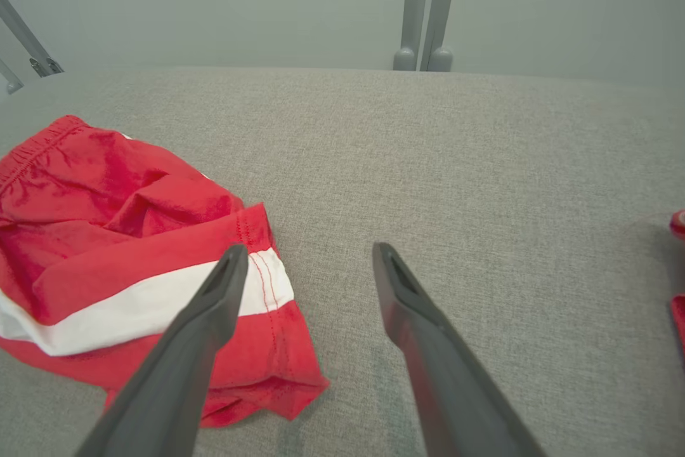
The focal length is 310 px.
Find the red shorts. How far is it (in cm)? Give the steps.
Location: (101, 209)
Endpoints: (92, 384), (173, 154)
Size in the image = sqrt((173 - 92)^2 + (384 - 154)^2) = 244 px
Actual size ≈ 16.8 cm
Distance from the camera = focal length * actual size / size in the image = 310 * 16.8 / 244 = 21.3 cm
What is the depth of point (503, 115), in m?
0.280
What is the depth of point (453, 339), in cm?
7.3
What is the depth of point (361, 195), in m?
0.244
